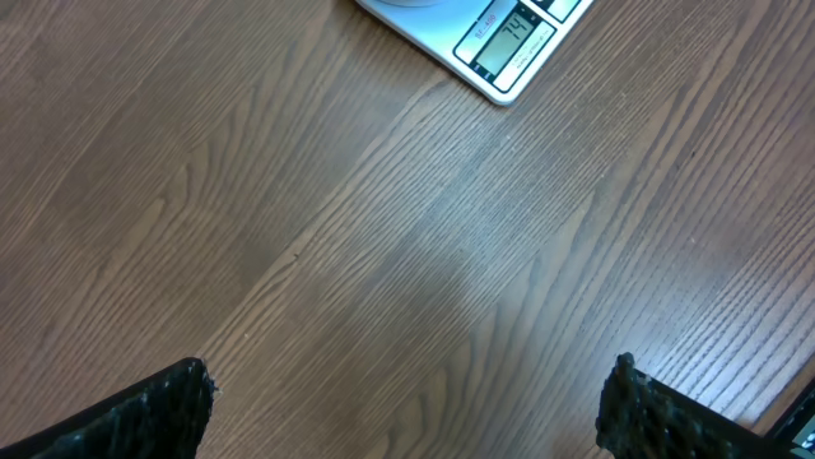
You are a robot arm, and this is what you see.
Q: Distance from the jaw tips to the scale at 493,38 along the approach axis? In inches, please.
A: 11.5 in
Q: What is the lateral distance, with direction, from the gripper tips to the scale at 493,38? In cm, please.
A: Right 6.6 cm
